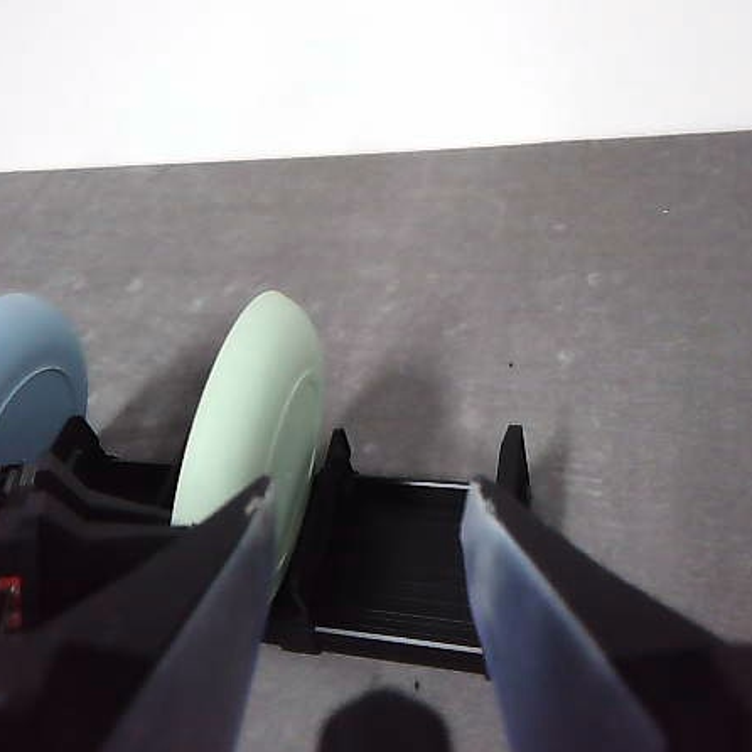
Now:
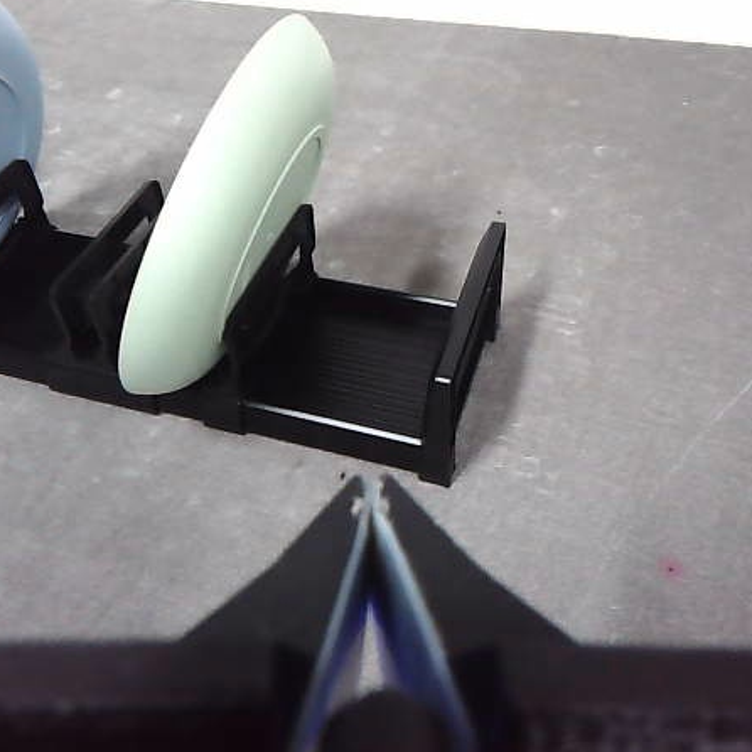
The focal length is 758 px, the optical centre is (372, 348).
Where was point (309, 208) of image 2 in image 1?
[340, 428]
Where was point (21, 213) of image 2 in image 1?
[80, 452]
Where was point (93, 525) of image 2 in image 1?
out of view
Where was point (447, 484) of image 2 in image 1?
hidden
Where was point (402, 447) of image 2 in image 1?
[466, 656]
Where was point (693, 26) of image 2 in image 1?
[660, 120]
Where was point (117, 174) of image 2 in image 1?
[154, 376]
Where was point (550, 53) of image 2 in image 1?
[529, 171]
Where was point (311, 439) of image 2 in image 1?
[381, 653]
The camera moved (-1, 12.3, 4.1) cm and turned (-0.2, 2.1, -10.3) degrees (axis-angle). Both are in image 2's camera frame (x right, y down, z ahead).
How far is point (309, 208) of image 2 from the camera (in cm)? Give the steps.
Same point in image 1: (340, 428)
Lens distortion: small
Corrected for the turn = (340, 428) rotated by (0.2, -2.1, 10.3) degrees = (299, 416)
Disparity in y = 416 - 208 = 208 px
Pixels from centre = 416 - 348 = 68 px
Depth = (focal length · move down - pixels from centre · move ahead) / disparity = (758 · 12.3 - 68 · 4.1) / 208 = (9323.4 - 278.8) / 208 = 9044.6 / 208 = 43.5 cm
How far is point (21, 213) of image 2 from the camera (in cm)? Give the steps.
Same point in image 1: (80, 452)
Lens distortion: small
Corrected for the turn = (80, 452) rotated by (0.2, -2.1, 10.3) degrees = (34, 394)
Disparity in y = 394 - 213 = 181 px
Pixels from centre = 394 - 348 = 46 px
Depth = (focal length · move down - pixels from centre · move ahead) / disparity = (758 · 12.3 - 46 · 4.1) / 181 = (9323.4 - 188.6) / 181 = 9134.8 / 181 = 50.5 cm
